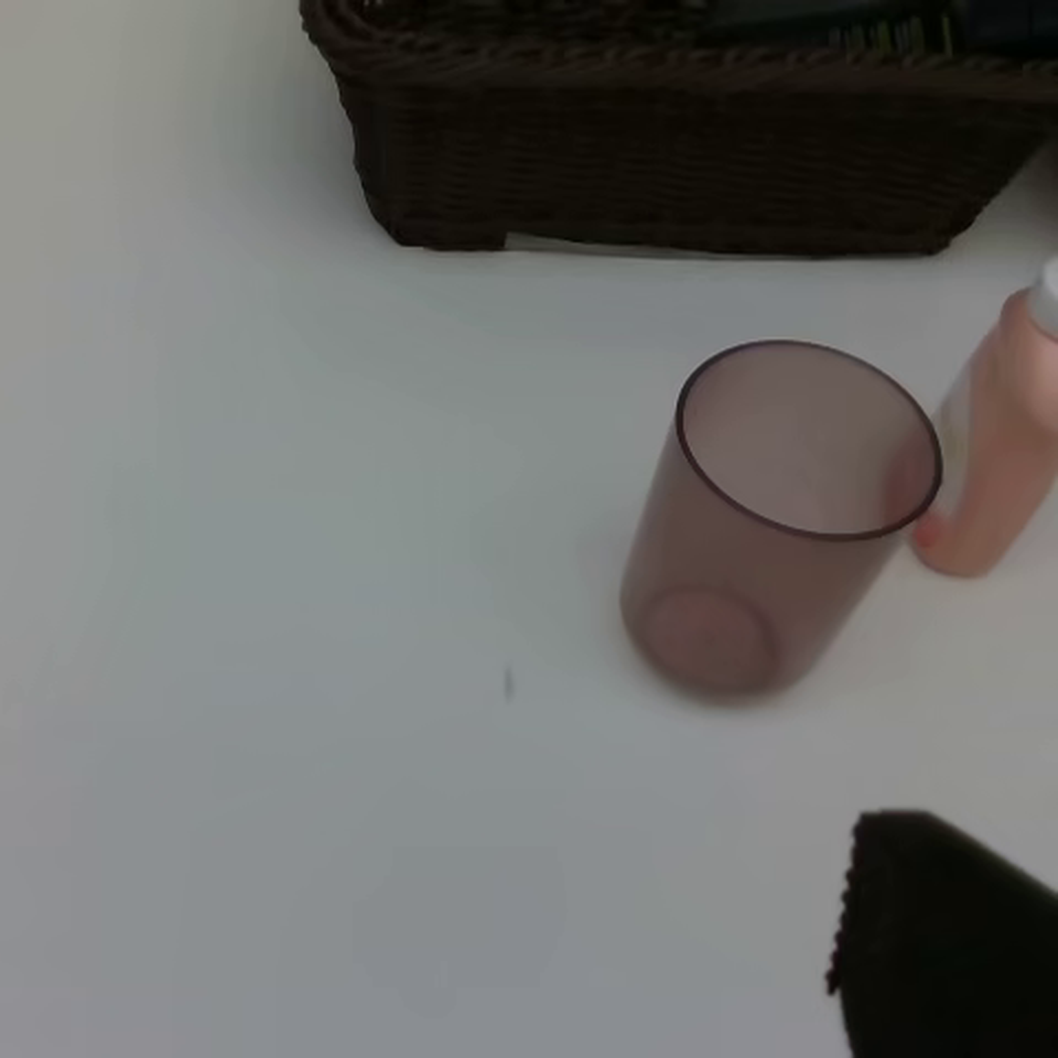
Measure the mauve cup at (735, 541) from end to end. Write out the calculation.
Real span ≈ 11.2 cm
Endpoints: (651, 659), (864, 365)
Span in pixels = √((864 − 651)² + (659 − 365)²) = 363 px
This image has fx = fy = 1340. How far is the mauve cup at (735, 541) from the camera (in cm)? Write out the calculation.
Distance = focal length × real span ÷ span in pixels = 1340 × 11.2 ÷ 363 = 41.3 cm
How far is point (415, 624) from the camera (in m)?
0.45
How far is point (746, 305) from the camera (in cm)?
55.1
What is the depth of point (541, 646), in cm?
44.7
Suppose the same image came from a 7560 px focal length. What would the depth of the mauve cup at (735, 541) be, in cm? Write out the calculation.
Distance = focal length × real span ÷ span in pixels = 7560 × 11.2 ÷ 363 = 233.3 cm
